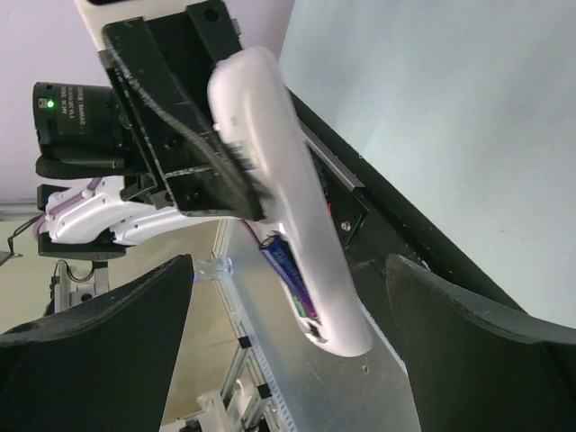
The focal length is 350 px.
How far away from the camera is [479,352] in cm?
7.4

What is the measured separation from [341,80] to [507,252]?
0.320m

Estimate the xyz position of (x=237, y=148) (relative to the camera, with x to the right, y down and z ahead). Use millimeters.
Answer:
(-22, -28, 140)

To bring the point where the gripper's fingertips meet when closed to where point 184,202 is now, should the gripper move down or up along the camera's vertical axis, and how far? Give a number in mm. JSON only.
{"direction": "up", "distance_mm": 25}

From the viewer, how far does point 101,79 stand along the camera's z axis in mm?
584

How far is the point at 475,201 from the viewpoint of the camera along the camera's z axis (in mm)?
345

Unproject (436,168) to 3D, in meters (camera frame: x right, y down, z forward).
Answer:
(0.156, -0.054, 0.381)

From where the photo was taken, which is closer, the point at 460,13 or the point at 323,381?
the point at 460,13

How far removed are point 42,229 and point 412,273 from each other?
0.492 m

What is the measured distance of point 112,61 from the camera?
179 mm

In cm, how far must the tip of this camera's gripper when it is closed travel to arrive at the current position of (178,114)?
8.2

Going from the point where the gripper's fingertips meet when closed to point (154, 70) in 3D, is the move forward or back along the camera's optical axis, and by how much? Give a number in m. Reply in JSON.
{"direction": "forward", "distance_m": 0.023}

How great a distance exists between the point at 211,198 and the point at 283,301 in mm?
543

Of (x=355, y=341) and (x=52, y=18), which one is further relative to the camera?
(x=52, y=18)

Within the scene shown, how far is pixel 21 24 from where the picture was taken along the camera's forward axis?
0.501m

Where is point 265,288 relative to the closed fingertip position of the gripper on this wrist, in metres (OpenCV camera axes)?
(-0.057, 0.135, 0.616)

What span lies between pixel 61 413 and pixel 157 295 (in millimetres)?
43

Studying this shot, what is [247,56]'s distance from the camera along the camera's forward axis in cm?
12.4

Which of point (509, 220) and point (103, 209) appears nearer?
point (509, 220)

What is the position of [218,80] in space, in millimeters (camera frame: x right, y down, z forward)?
(-28, -52, 132)

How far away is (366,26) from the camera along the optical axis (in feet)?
1.491

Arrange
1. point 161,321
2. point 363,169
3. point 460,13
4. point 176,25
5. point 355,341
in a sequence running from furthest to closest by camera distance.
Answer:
point 363,169 > point 460,13 > point 176,25 > point 355,341 > point 161,321

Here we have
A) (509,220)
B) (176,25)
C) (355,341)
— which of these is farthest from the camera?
(509,220)

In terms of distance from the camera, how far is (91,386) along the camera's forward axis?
0.240 ft

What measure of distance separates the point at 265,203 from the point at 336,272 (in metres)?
0.041

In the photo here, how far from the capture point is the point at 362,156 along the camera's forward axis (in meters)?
0.480

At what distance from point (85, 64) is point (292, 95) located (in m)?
0.342
